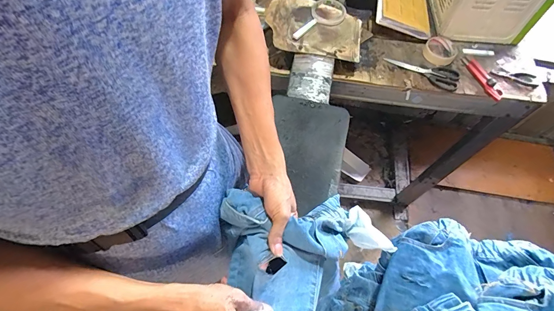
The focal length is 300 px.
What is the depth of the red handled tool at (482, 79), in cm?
76.7
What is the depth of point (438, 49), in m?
0.782
